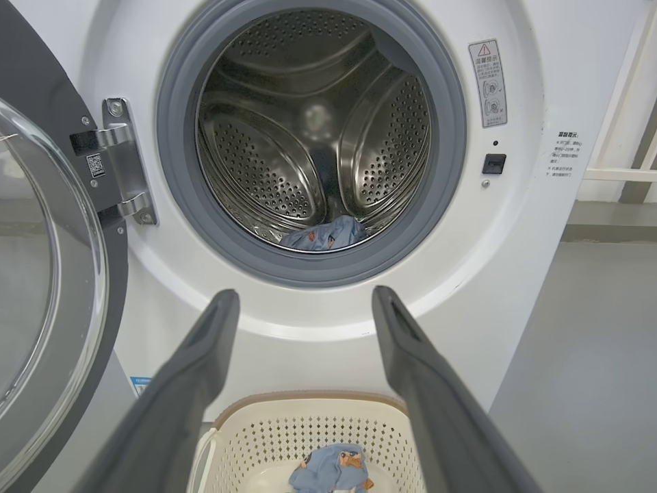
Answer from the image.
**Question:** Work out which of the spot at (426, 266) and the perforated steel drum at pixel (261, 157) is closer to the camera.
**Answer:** The spot at (426, 266)

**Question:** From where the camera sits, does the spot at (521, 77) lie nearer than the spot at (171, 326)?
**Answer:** Yep

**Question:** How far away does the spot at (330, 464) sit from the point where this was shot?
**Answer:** Around 0.482m

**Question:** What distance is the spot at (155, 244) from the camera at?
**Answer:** Around 0.397m

